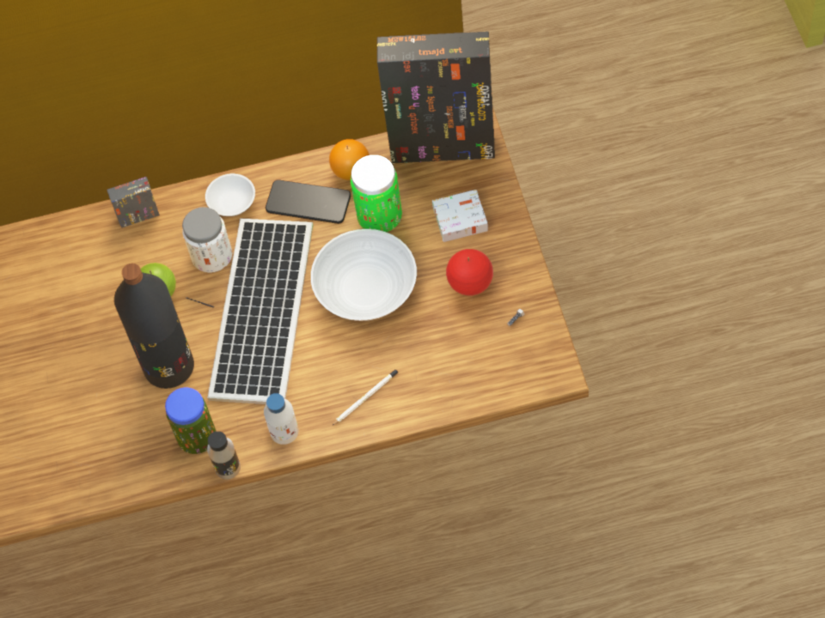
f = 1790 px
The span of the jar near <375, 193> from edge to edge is 0.3ft.
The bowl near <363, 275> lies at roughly 10.2ft from the camera.
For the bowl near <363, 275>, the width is 0.6ft.
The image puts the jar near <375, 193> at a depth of 10.0ft.
